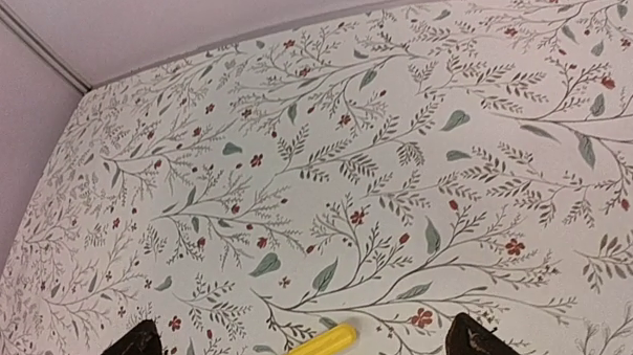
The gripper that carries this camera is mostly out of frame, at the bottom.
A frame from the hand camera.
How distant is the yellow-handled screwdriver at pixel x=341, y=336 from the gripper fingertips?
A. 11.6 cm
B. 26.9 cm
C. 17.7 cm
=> C
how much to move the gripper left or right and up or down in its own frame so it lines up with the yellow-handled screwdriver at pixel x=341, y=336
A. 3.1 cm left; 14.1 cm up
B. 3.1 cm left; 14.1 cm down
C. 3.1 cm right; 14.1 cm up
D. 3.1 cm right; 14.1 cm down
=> D
